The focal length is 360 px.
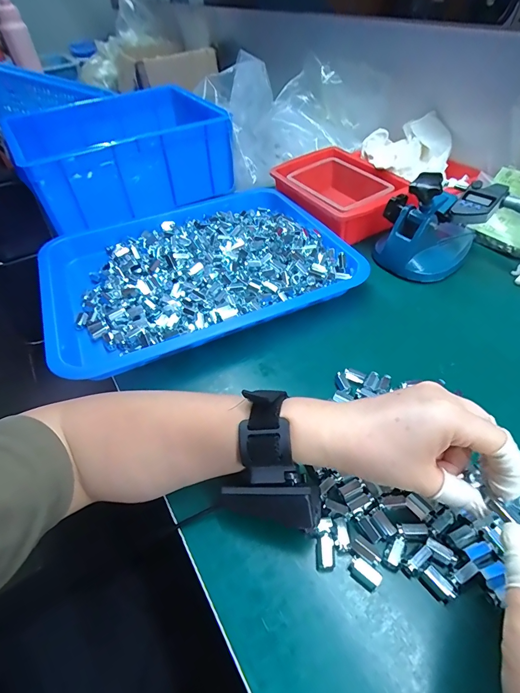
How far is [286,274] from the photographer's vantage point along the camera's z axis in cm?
46.0

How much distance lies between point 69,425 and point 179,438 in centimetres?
8.7

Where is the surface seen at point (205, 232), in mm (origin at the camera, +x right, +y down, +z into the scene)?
(-79, -168, 529)

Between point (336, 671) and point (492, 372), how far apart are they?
0.304 meters

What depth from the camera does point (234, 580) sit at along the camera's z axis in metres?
0.257

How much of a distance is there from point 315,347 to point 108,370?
0.726ft

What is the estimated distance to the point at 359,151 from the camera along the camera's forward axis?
63.2 cm

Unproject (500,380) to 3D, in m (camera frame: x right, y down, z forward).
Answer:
(0.249, 0.035, 0.372)

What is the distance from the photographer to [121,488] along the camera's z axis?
284 millimetres

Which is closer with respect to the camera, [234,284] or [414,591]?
[414,591]

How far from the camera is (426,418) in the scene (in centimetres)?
21.3

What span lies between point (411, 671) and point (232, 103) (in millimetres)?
823

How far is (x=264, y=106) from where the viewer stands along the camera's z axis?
645 millimetres

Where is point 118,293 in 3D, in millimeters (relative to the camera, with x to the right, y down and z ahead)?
(-180, -67, 458)

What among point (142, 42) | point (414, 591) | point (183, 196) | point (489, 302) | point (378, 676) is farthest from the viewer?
point (142, 42)

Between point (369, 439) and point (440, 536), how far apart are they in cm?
11.3

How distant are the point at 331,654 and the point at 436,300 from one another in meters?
0.375

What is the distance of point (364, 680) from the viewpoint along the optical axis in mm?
217

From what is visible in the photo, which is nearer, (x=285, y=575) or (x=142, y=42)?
(x=285, y=575)

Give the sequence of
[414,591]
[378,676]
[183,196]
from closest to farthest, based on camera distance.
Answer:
[378,676], [414,591], [183,196]

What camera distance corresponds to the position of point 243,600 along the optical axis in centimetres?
24.8

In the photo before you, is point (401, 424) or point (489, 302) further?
point (489, 302)

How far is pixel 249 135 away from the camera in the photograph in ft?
2.489
